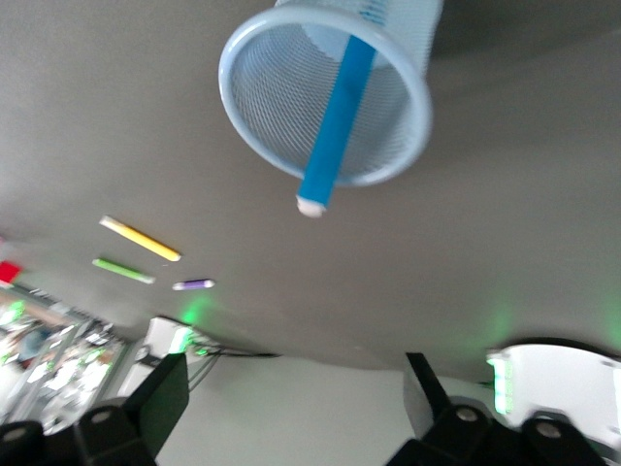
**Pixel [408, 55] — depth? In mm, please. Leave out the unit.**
124

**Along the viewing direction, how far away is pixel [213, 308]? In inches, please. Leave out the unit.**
34.8

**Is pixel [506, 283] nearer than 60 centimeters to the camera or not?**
yes

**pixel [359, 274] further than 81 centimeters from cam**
no

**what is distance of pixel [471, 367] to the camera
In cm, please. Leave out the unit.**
70.8

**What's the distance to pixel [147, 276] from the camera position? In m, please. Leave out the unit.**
0.821

